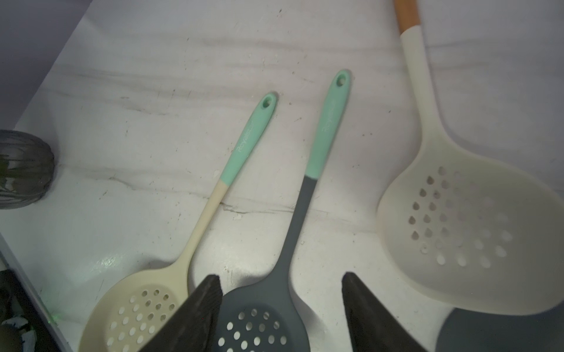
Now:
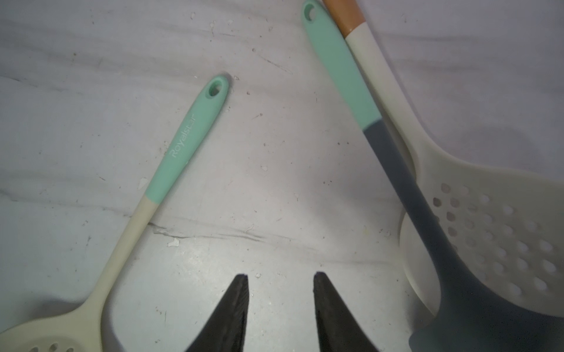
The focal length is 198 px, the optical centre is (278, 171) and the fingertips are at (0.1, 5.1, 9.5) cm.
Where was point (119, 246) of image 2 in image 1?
[202, 217]
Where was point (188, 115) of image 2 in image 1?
[248, 122]
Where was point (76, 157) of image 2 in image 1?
[173, 158]
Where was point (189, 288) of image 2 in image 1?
[249, 252]
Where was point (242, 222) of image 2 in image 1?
[288, 200]
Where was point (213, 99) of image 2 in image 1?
[266, 109]
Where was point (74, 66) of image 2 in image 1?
[173, 98]
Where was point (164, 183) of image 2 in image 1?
[232, 171]
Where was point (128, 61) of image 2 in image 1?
[207, 91]
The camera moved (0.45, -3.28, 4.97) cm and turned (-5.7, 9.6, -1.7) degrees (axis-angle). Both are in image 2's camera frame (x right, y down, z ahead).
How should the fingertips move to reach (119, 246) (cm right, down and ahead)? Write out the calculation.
Match in image 1: (202, 217)
Lens distortion: small
Without the rotation = (202, 217) rotated by (5.7, -9.6, 1.7) degrees = (162, 197)
Disparity in y = 197 - 246 = -49 px
Pixels from centre = 197 - 171 = 26 px
Depth = (focal length * move down - pixels from centre * move ahead) / disparity = (198 * (-3.28) - 26 * 4.97) / (-49) = (-649.44 - 129.22) / (-49) = -778.66 / (-49) = 15.9 cm
Right of the camera ~ -12.8 cm
Down from the camera ~ 5.6 cm
From the fingertips = (right, down, depth) - fingertips = (-12.8, 5.6, 15.9) - (0.1, 5.1, 9.5) = (-12.9, 0.5, 6.4) cm
Between the fingers? no
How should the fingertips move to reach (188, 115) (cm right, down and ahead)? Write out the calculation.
Match in image 1: (248, 122)
Lens distortion: small
Without the rotation = (248, 122) rotated by (5.7, -9.6, 1.7) degrees = (213, 96)
Disparity in x = 213 - 188 = 25 px
Pixels from centre = 213 - 278 = -65 px
Depth = (focal length * move right - pixels from centre * move ahead) / disparity = (198 * 0.45 - (-65) * 4.97) / 25 = (89.1 - (-323.05)) / 25 = 412.15 / 25 = 16.5 cm
Right of the camera ~ -7.5 cm
Down from the camera ~ -4.4 cm
From the fingertips = (right, down, depth) - fingertips = (-7.5, -4.4, 16.5) - (0.1, 5.1, 9.5) = (-7.6, -9.5, 7.0) cm
Between the fingers? no
